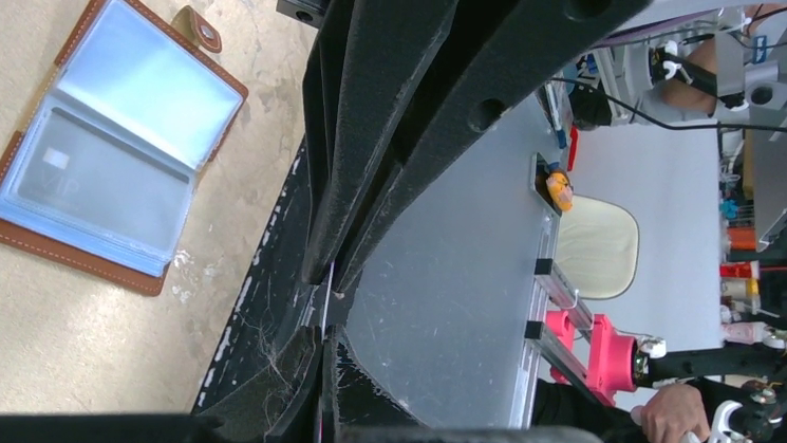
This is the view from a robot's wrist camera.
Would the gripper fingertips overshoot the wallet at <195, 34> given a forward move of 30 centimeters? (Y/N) Y
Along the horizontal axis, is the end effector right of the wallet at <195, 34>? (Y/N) Y
